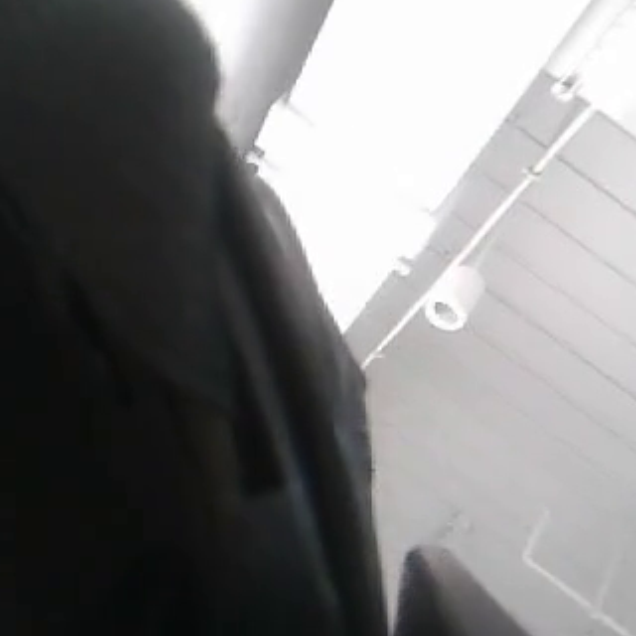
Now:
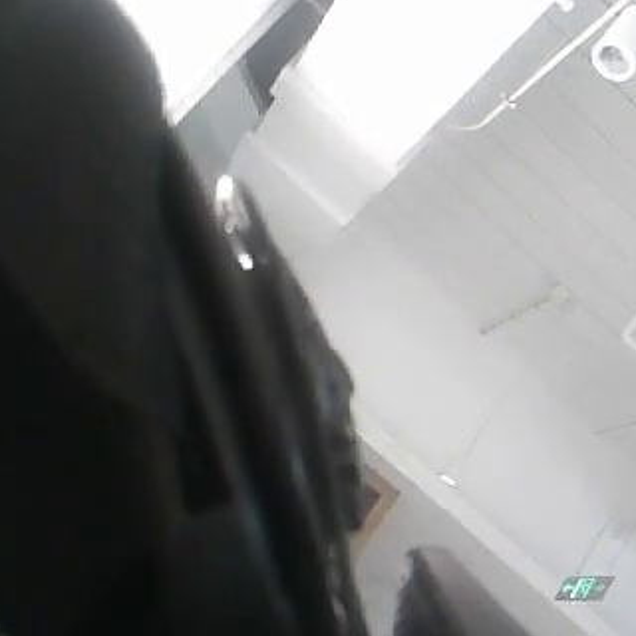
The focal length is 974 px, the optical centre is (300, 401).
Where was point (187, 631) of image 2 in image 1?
on the gripper
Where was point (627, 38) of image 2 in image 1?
[454, 294]
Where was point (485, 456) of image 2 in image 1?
out of view
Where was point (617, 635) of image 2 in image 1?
out of view
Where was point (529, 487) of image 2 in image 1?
out of view
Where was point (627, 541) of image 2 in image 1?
out of view
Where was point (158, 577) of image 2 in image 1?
on the gripper
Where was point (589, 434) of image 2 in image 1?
out of view
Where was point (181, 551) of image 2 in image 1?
on the gripper
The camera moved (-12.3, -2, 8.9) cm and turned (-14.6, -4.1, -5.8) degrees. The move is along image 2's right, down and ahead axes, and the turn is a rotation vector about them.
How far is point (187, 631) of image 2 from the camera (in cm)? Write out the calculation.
Match in image 1: it moves with the camera, so can't triangulate
Depth by eye ≈ 10.2 cm
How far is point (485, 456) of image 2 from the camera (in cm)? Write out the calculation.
Match in image 1: out of view, so can't triangulate
Depth by eye ≈ 537.7 cm
